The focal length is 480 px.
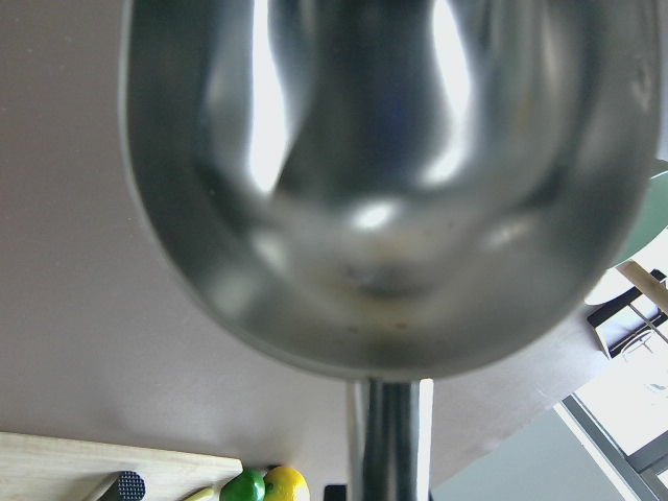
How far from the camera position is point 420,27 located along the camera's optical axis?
0.18 meters

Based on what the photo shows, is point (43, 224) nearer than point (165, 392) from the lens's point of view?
Yes

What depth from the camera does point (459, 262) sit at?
163 mm

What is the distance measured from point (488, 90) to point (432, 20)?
0.112 feet

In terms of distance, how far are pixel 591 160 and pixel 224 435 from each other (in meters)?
0.48

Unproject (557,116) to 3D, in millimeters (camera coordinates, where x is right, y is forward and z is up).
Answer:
(88, 192, 53)

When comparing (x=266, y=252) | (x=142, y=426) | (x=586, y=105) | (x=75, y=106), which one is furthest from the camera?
(x=142, y=426)

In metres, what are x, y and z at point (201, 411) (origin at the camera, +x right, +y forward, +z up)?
(-0.136, 0.491, -0.166)

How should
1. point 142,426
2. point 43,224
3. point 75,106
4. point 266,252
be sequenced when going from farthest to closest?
point 142,426
point 43,224
point 75,106
point 266,252

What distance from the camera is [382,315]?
0.485 feet

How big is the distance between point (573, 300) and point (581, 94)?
8.5 cm

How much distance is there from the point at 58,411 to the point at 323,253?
360 millimetres

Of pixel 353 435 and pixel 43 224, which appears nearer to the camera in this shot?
pixel 353 435

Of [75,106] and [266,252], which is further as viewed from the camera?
[75,106]

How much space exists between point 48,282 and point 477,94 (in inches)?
11.31

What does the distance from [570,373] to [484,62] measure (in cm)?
87.5

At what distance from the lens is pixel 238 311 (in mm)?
165

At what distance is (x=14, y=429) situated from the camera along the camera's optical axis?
397 mm

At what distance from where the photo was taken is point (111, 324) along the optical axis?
1.191 feet

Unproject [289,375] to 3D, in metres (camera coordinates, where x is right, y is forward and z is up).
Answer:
(-0.049, 0.513, -0.134)

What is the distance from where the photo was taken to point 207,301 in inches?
7.14

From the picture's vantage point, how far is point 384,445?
0.10m

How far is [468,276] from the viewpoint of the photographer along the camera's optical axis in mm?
163
